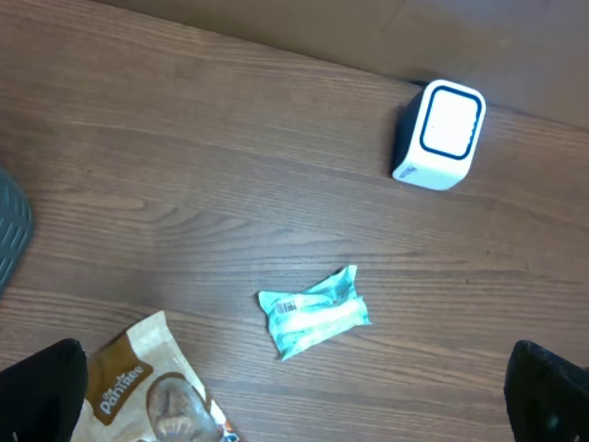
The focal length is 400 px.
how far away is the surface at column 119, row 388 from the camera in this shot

approx. 39.6 centimeters

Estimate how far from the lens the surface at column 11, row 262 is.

approx. 41.2 centimeters

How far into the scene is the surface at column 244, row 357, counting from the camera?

approx. 47.3 centimeters

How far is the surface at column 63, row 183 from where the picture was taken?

approx. 46.9 centimeters

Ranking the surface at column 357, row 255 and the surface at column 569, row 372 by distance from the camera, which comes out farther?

the surface at column 357, row 255

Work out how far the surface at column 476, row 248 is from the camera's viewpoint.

approx. 57.2 centimeters

